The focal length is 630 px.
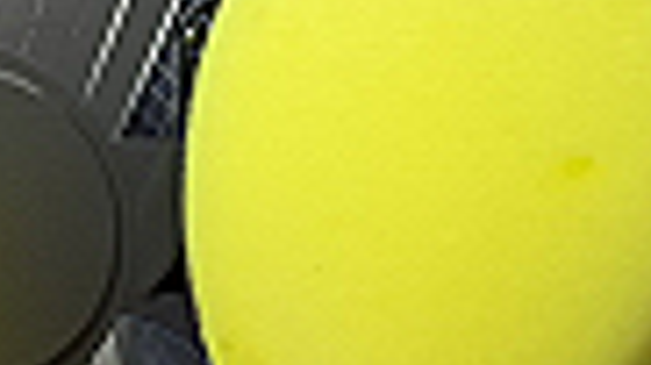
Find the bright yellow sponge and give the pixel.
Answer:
(525, 168)

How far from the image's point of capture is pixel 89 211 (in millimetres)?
236

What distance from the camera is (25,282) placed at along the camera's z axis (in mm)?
217

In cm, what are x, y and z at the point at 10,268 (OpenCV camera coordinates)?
(-11.0, 3.0, 21.3)

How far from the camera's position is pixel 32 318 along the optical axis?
8.59 inches

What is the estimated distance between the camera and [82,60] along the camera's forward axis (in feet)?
4.500

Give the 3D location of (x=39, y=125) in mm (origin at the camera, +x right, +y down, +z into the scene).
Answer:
(-104, -21, 224)

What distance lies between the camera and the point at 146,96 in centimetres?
129.3

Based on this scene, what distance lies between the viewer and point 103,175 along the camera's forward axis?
0.243 metres

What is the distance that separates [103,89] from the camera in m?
1.366

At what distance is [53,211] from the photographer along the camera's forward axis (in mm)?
226
